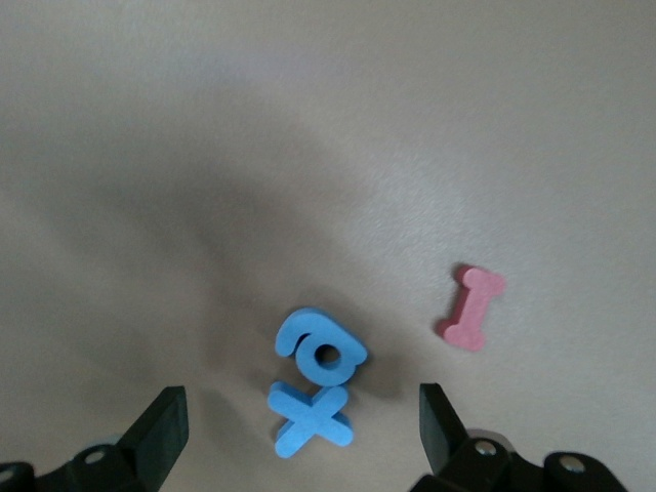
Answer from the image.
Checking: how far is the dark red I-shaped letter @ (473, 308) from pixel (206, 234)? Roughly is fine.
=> ~109 mm
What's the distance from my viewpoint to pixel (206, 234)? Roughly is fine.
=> ~157 mm
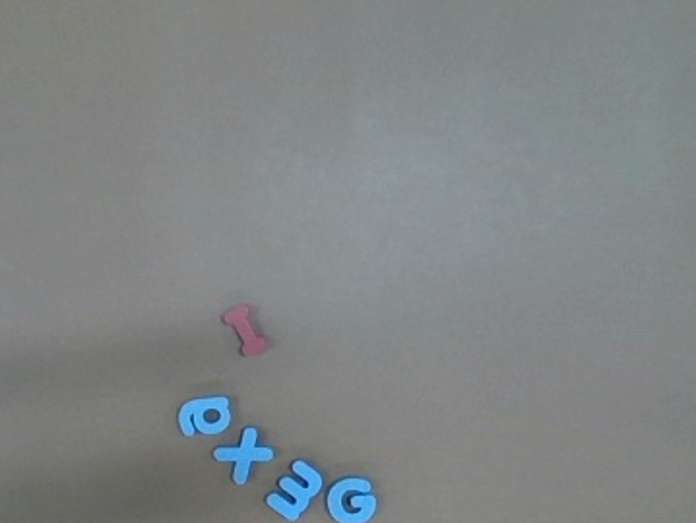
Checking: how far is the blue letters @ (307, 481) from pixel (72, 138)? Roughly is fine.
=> ~268 mm
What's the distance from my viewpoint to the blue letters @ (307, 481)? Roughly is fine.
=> ~481 mm
